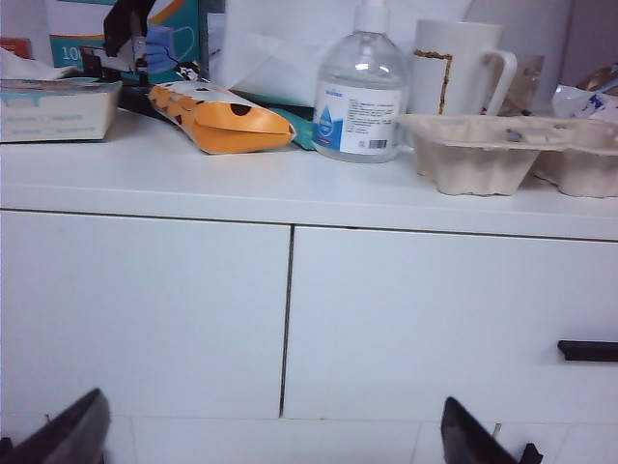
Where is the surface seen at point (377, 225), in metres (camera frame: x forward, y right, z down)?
(0.310, 0.044, -0.003)

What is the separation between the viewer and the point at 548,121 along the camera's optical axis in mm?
398

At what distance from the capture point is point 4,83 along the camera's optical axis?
1.242 ft

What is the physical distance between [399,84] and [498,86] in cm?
10.3

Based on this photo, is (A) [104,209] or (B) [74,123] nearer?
(A) [104,209]

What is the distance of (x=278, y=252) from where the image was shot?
0.313m

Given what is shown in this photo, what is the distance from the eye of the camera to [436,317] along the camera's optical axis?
0.344 meters

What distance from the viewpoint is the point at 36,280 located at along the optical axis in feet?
1.033

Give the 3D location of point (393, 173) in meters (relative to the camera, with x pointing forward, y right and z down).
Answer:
(0.371, 0.067, -0.048)

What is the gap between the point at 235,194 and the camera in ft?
0.983

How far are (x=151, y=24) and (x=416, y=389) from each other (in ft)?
1.988

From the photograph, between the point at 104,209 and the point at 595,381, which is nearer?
the point at 104,209

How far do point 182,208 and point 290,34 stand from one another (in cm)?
27.0

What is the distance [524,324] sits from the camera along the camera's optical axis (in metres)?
0.351

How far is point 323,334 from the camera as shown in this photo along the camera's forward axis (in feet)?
1.135

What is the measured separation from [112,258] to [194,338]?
0.087 metres

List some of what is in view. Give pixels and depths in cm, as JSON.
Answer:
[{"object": "white mug", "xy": [463, 69], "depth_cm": 41.9}, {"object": "sanitizer bottle", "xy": [358, 93], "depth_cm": 36.7}]

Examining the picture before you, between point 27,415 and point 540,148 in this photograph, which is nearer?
point 540,148
